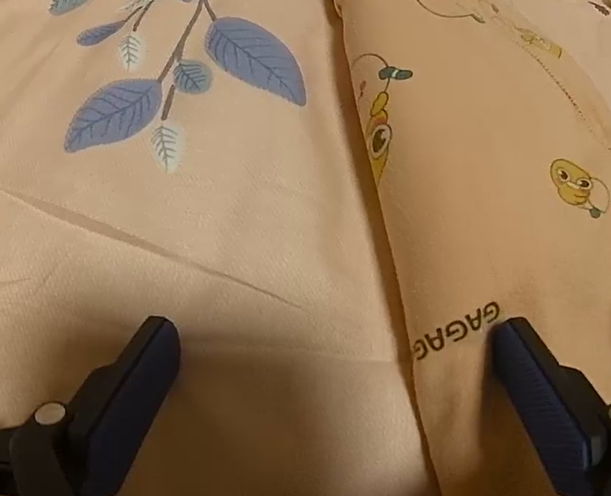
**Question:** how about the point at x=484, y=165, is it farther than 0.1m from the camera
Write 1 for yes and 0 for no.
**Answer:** 1

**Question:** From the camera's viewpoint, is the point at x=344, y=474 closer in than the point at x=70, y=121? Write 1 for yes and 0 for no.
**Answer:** 1

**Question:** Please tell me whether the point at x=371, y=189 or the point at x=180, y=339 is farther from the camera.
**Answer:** the point at x=371, y=189

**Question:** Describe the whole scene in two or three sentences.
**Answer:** Two peach-toned pieces of printed fabric fill the view, one with blue and pale leaves and the other with yellow cartoon characters and dark lettering. The tips of a dark gripper reach in from the lower left and lower right.

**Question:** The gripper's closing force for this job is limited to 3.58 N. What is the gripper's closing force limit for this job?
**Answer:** 3.58 N

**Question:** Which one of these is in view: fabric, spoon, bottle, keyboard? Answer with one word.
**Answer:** Fabric

